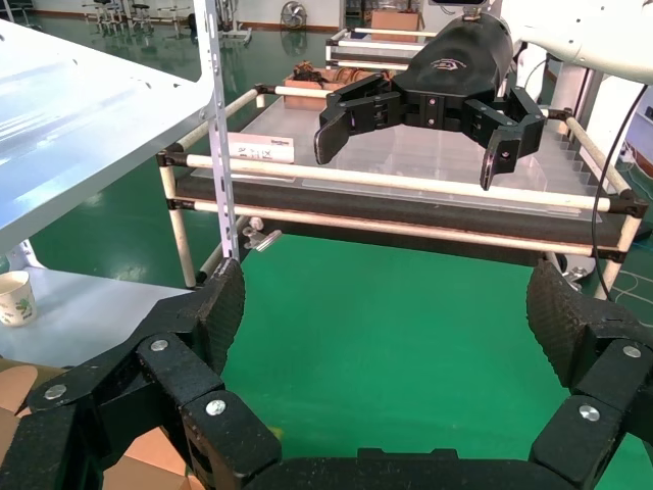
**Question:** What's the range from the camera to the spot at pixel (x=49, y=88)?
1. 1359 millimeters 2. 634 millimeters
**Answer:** 2

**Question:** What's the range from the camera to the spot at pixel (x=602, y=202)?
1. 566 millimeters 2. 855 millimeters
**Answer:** 2

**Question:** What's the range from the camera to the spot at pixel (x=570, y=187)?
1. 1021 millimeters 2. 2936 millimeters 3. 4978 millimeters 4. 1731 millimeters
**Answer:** 1

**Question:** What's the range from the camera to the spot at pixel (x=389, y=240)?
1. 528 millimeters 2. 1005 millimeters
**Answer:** 2

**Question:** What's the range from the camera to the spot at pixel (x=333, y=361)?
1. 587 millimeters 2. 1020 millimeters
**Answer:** 1

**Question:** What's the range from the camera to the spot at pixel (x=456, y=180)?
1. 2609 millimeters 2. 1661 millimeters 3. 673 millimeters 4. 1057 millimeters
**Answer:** 4

